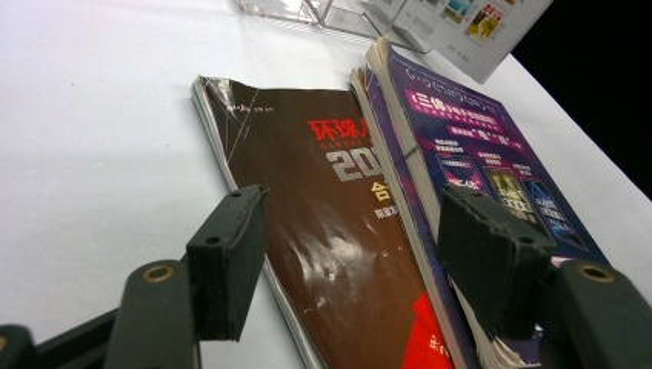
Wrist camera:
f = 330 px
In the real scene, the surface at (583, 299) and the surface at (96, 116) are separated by 20 centimetres, point to point.
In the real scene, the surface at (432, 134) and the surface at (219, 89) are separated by 16 centimetres, point to point.
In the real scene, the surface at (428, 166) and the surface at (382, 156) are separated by 3 centimetres, point to point.
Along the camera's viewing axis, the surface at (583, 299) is 6 centimetres out.
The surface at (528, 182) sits 29 centimetres from the camera.
